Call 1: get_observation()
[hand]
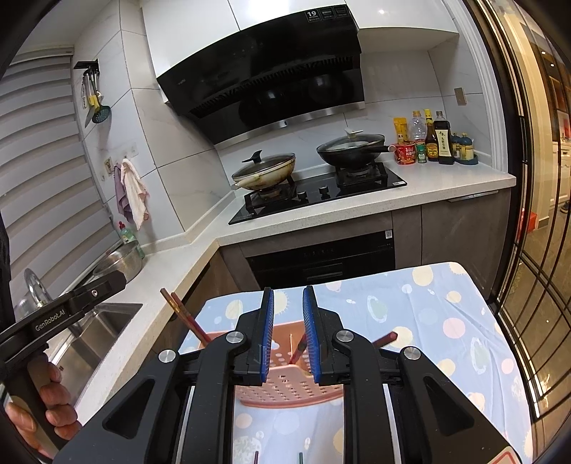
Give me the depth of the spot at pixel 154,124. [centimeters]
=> It's roughly 74.0 cm from the lens.
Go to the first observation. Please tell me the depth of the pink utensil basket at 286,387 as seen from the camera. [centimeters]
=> The depth is 24.1 cm.
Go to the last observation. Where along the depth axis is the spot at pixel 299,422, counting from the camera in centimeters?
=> That's 25.0 cm.
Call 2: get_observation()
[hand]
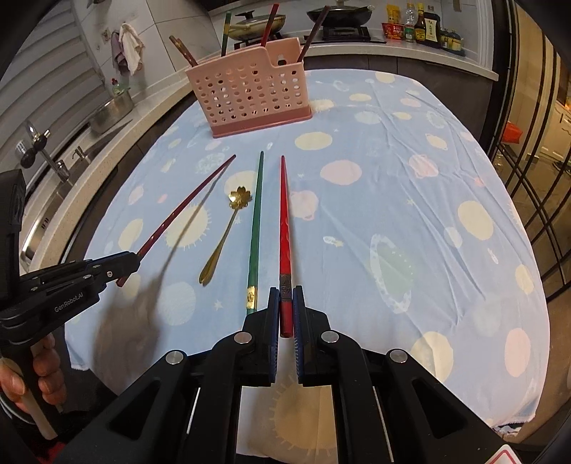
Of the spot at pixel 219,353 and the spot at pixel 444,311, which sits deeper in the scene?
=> The spot at pixel 444,311 sits farther back.
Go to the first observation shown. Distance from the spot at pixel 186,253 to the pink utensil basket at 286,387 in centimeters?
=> roughly 70.6 cm
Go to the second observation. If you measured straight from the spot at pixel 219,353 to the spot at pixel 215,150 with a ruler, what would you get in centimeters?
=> They're about 34.1 cm apart.
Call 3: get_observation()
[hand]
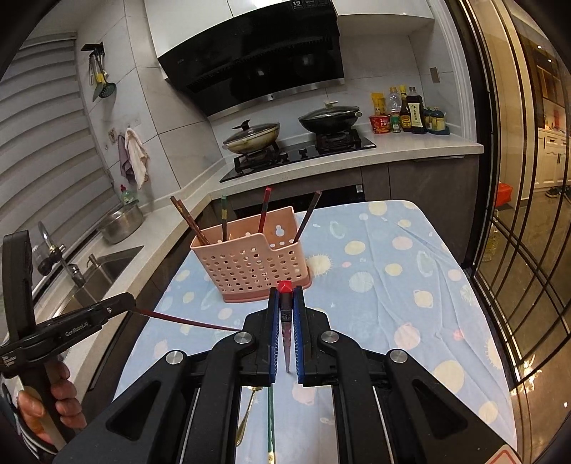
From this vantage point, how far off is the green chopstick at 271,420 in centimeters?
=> Looks like 22.1 cm.
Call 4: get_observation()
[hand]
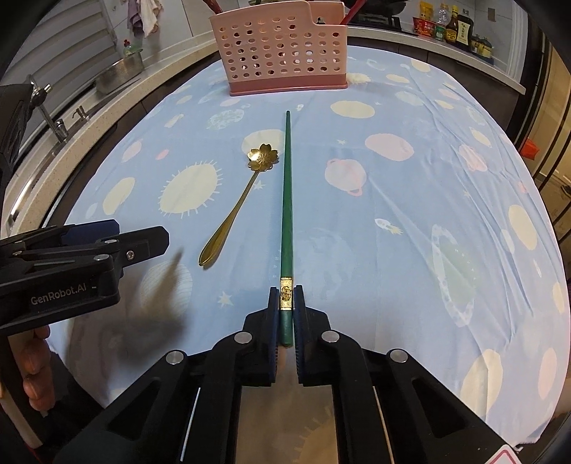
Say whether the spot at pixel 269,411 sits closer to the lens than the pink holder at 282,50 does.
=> Yes
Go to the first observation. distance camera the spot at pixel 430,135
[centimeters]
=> 85.8 cm.
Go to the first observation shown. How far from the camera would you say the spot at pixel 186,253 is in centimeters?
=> The camera is 81.0 cm from the spot at pixel 186,253.
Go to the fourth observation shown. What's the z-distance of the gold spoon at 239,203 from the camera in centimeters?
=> Roughly 16.7 cm.
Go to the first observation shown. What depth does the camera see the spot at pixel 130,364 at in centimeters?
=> Its depth is about 36.1 cm.
